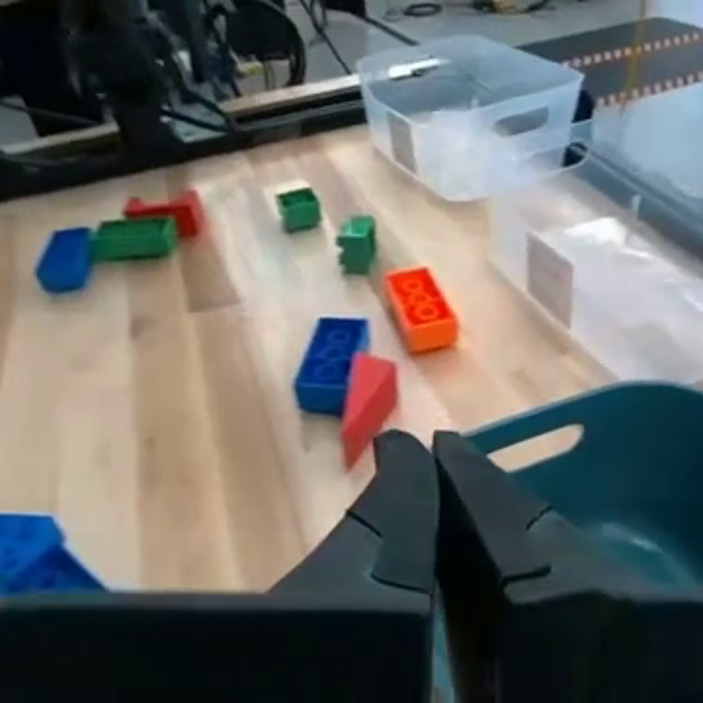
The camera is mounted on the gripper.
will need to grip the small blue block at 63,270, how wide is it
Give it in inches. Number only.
1.5
